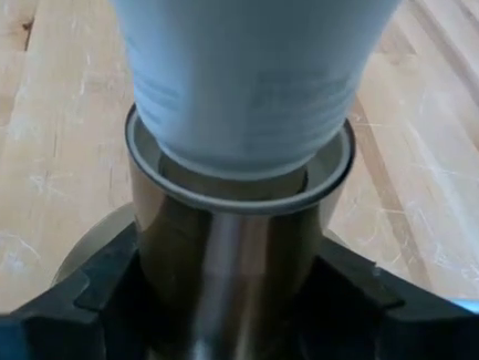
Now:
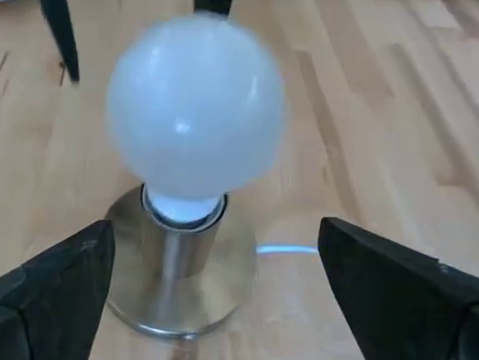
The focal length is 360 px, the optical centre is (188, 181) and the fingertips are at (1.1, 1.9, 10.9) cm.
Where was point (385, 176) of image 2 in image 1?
[419, 145]
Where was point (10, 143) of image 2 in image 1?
out of view
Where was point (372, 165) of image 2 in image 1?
[402, 133]
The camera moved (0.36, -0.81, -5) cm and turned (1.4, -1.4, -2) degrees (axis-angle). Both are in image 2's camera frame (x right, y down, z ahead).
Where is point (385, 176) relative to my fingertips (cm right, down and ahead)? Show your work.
Match in image 1: (419, 145)
Lens distortion: small
Without the rotation = (419, 145) rotated by (-1.4, 1.4, 2) degrees = (432, 162)
Parallax in x = 432 − 385 = 47 px
Pixels from centre = 432 − 188 = 244 px
Depth = (focal length × move right − pixels from centre × move ahead) ÷ parallax = (360 × 0.36 − 244 × (-5)) ÷ 47 = (129.6 − (-1220)) ÷ 47 = 1349.6 ÷ 47 = 28.7 cm
Right of the camera = (x − centre x) × depth ÷ focal length = (385 − 188) × 28.7 ÷ 360 = 15.7 cm
Down from the camera = (y − centre y) × depth ÷ focal length = (176 − 181) × 28.7 ÷ 360 = -0.4 cm
Offset = (right, down, depth) − fingertips = (15.7, -0.4, 28.7) − (1.1, 1.9, 10.9) = (14.6, -2.3, 17.8) cm
If I closed now, would that point be between the fingertips? no
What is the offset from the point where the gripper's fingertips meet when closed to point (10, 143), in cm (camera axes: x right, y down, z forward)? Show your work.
Match in image 1: out of view, so can't triangulate
Depth by eye ≈ 26.8 cm
Right of the camera ≈ -13.4 cm
Down from the camera ≈ -2.8 cm
Offset = (right, down, depth) − fingertips = (-13.4, -2.8, 26.8) − (1.1, 1.9, 10.9) = (-14.5, -4.7, 15.9) cm
If I closed now, would that point be between the fingertips? no
